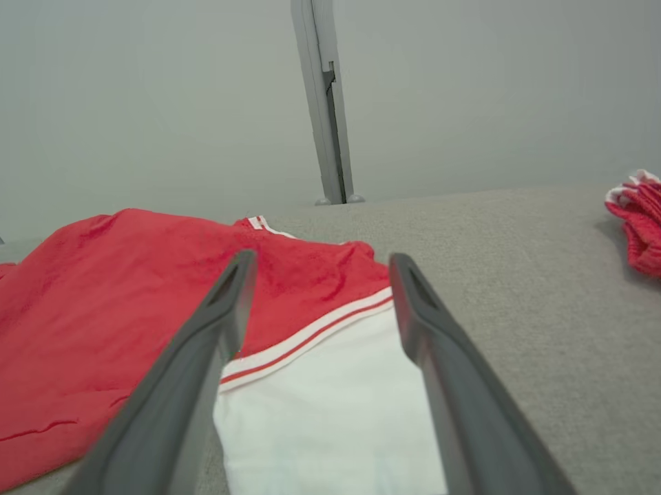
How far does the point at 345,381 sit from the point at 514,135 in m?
0.60

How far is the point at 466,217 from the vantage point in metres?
0.35

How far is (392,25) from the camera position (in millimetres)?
553

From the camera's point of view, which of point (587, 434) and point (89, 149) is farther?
point (89, 149)

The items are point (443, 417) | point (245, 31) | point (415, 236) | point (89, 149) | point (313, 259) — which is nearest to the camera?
point (443, 417)

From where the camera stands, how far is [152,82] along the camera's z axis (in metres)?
0.64

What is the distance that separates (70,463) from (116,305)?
13.0 cm

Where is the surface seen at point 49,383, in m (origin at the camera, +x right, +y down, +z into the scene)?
(-0.193, 0.094, 0.225)

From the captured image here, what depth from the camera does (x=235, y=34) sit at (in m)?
0.58

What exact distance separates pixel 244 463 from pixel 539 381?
161mm

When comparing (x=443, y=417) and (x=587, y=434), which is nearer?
(x=443, y=417)

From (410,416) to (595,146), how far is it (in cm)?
67.2

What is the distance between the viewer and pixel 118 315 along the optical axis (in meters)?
0.27

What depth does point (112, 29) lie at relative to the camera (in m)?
0.59

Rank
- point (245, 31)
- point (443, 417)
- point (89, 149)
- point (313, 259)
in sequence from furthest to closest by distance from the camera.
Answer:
point (89, 149), point (245, 31), point (313, 259), point (443, 417)

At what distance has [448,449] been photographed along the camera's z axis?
64 millimetres

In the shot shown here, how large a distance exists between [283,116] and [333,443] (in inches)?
23.79

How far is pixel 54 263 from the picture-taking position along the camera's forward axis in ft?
1.10

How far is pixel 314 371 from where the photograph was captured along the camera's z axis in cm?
20.3

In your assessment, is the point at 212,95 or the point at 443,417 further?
the point at 212,95

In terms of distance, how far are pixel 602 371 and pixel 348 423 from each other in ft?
0.47

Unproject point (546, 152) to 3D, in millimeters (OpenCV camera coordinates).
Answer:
(400, -178, 621)

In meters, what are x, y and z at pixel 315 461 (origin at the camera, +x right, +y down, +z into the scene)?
(-0.007, 0.103, 0.161)
